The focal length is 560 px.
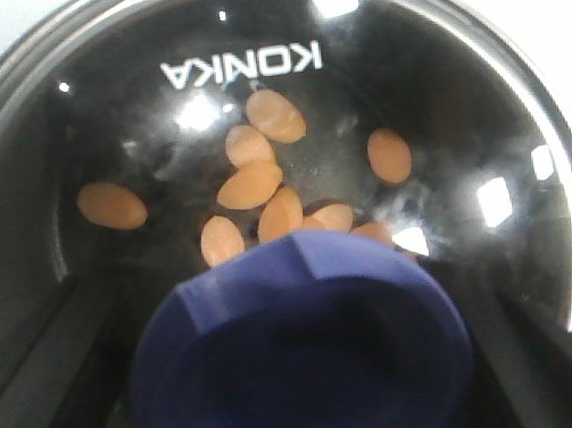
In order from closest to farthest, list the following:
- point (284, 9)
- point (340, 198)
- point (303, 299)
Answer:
point (303, 299) < point (284, 9) < point (340, 198)

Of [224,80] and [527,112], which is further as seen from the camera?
[224,80]

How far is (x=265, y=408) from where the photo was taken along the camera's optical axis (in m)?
0.089

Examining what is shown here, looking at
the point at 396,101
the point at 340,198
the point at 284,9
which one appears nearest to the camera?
the point at 284,9

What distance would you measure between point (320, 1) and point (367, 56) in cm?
3.3

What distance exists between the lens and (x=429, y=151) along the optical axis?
19.7 centimetres

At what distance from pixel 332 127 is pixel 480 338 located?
0.129 m

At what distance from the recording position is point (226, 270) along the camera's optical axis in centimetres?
8.5

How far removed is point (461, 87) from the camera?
0.150m

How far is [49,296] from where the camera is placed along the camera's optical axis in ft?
0.323

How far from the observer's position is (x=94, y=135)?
7.41 inches

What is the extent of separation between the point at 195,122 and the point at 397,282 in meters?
0.132

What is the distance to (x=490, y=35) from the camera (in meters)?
0.139

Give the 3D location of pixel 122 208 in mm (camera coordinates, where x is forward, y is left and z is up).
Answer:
(204, 60, 2)

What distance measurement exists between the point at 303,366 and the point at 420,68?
97 millimetres

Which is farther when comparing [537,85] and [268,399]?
[537,85]

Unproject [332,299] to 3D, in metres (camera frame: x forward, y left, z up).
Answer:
(0.087, -0.007, -0.013)

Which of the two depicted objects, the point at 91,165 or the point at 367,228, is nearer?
the point at 91,165

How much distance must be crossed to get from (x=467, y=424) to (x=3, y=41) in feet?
0.674

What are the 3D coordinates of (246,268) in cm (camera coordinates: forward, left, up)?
(8.6, 0.6, -0.8)

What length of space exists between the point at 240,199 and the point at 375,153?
0.181 feet

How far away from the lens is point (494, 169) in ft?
0.549

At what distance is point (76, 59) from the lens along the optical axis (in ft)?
0.434
